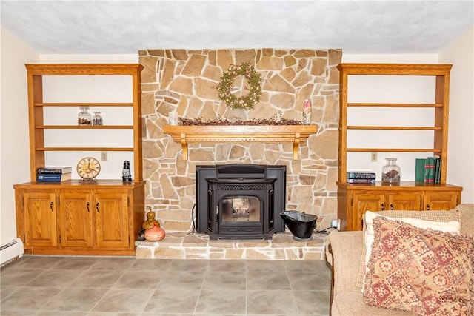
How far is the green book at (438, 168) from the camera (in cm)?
380.9
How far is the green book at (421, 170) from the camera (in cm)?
391.6
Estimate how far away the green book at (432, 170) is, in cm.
382.0
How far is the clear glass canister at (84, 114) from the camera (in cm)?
394.3
